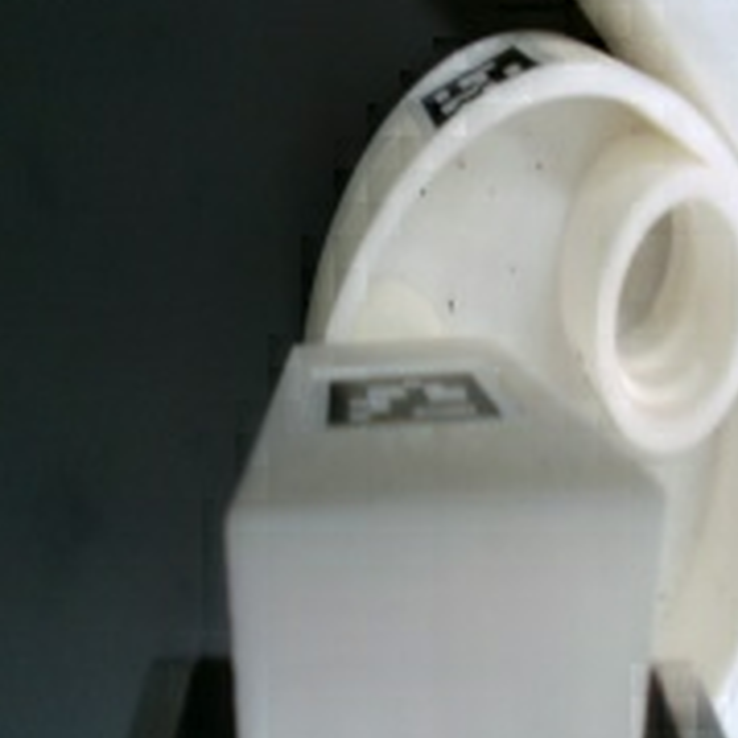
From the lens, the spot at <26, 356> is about 0.140 m away.
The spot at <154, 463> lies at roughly 0.150 m from the camera.
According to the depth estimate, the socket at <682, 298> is 0.144 m from the camera.
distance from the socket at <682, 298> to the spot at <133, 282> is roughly 0.120 m
